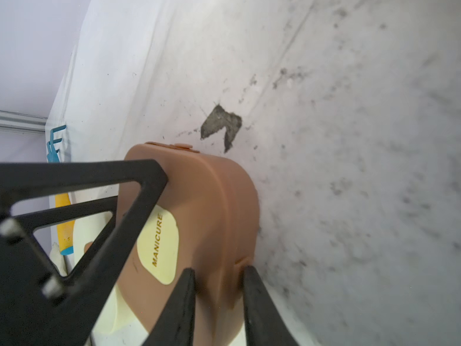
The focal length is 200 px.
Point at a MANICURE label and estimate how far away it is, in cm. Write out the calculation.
Position in the image: (157, 246)
Opposite edges: (154, 276), (161, 207)
Size in the image = √((161 − 154)² + (276 − 207)²) = 69 px
Physical size ≈ 4.0 cm
Distance = focal length × physical size ÷ size in the image = 200 × 4.0 ÷ 69 = 11.6 cm
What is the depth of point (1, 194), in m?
0.062
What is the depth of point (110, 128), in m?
0.234
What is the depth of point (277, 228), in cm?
9.7
